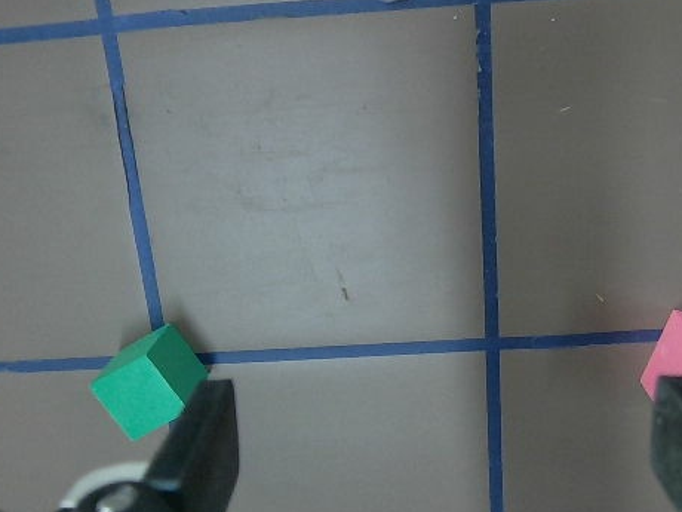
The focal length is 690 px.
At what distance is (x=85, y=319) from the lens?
519 millimetres

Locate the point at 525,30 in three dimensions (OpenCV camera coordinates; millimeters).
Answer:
(115, -141, 421)

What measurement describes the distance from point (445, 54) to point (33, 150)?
11.14 inches

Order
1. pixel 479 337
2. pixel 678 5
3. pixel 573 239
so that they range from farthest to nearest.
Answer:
pixel 479 337 > pixel 573 239 > pixel 678 5

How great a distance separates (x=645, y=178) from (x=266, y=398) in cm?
31.0

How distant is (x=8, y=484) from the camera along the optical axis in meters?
0.572

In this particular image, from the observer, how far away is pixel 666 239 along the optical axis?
1.489ft

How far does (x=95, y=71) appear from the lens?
0.459 m

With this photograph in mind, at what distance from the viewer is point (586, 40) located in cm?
41.8

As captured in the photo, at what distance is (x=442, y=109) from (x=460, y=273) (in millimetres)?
114

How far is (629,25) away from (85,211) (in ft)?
1.246

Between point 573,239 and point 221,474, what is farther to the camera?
point 573,239

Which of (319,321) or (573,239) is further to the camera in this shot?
(319,321)

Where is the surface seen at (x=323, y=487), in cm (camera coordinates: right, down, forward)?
(-1.3, 17.7, 54.5)

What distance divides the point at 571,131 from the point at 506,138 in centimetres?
4.2

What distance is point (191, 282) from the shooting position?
50.1 centimetres

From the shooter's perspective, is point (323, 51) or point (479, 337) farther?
point (479, 337)

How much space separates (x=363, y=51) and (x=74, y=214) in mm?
229

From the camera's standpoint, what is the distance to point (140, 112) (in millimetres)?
464

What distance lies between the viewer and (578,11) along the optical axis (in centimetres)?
41.3

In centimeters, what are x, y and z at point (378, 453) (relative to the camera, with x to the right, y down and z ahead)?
(2.9, 14.8, 53.0)

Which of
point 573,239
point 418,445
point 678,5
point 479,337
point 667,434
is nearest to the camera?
point 667,434

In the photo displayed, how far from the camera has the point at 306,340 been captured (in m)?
0.506
